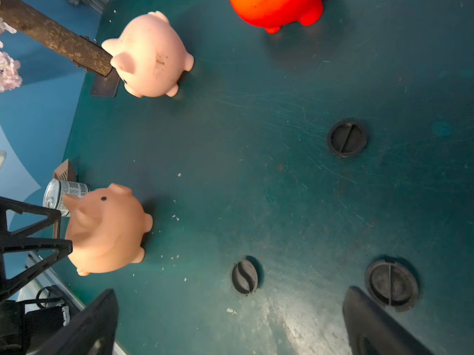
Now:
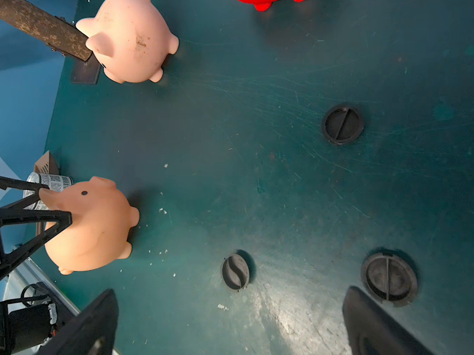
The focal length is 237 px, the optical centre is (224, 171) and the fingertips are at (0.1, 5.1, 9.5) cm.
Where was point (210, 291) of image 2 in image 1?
[219, 295]
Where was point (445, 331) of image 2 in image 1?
[445, 336]
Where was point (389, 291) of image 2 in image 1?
[392, 297]
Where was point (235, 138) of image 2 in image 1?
[245, 150]
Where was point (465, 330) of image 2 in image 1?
[464, 335]
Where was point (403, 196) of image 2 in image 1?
[404, 206]
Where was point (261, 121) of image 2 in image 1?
[270, 134]
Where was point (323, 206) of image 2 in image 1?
[329, 214]
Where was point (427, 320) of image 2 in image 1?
[428, 325]
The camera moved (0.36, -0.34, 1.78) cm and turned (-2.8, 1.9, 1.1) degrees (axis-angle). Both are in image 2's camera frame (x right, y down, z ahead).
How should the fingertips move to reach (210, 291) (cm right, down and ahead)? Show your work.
In image 1: (219, 295)
Lens distortion: small
With the camera's turn undone = (219, 295) rotated by (2.8, -1.9, -1.1) degrees = (214, 281)
Disparity in y = 281 − 291 = -10 px
Pixels from centre = 281 − 171 = 110 px
Depth = (focal length × move down − pixels from centre × move ahead) / disparity = (237 × (-0.34) − 110 × 1.78) / (-10) = (-80.58 − 195.8) / (-10) = -276.38 / (-10) = 27.6 cm
Right of the camera ≈ -1.7 cm
Down from the camera ≈ 13.2 cm
Offset = (right, down, depth) − fingertips = (-1.7, 13.2, 27.6) − (0.1, 5.1, 9.5) = (-1.8, 8.1, 18.1) cm
If I closed now, would that point be between the fingertips? no
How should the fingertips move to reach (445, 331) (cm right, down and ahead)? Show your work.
In image 1: (445, 336)
Lens distortion: small
With the camera's turn undone = (445, 336) rotated by (2.8, -1.9, -1.1) degrees = (427, 311)
Disparity in y = 311 − 331 = -20 px
Pixels from centre = 311 − 171 = 140 px
Depth = (focal length × move down − pixels from centre × move ahead) / disparity = (237 × (-0.34) − 140 × 1.78) / (-20) = (-80.58 − 249.2) / (-20) = -329.78 / (-20) = 16.5 cm
Right of the camera ≈ 15.4 cm
Down from the camera ≈ 10.5 cm
Offset = (right, down, depth) − fingertips = (15.4, 10.5, 16.5) − (0.1, 5.1, 9.5) = (15.3, 5.4, 7.0) cm
If I closed now, would that point be between the fingertips? no
